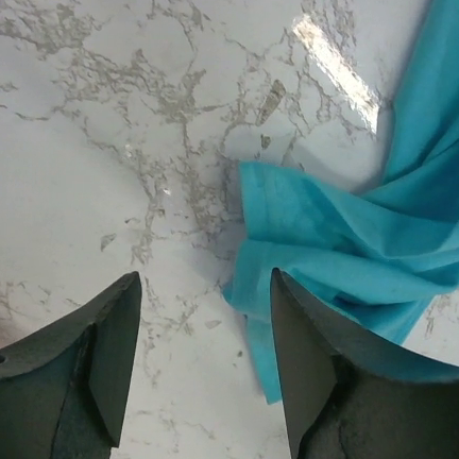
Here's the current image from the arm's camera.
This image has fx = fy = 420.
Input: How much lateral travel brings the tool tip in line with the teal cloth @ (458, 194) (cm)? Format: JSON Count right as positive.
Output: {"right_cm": 14.1}
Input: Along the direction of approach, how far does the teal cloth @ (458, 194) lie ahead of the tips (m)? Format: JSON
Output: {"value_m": 0.080}
